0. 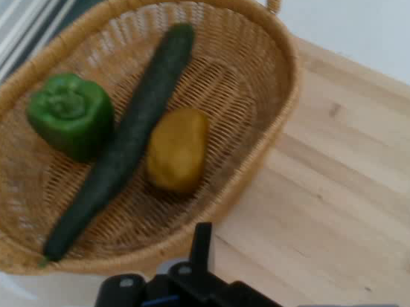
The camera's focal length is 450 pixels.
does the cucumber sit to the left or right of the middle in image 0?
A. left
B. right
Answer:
A. left
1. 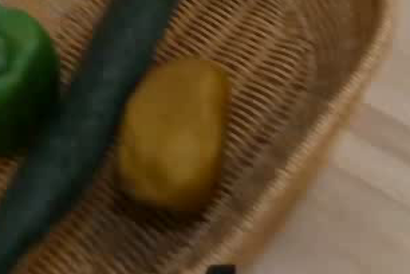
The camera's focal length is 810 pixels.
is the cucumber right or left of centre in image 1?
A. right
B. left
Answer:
B. left
